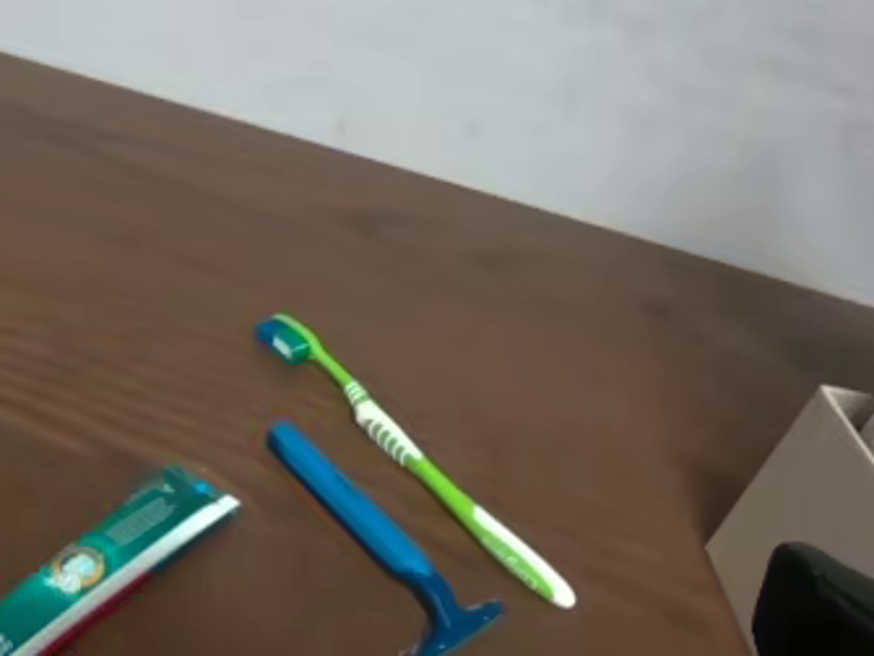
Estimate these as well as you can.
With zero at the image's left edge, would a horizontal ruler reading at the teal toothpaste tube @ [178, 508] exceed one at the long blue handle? no
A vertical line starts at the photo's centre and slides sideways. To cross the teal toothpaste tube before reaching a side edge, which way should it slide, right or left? left
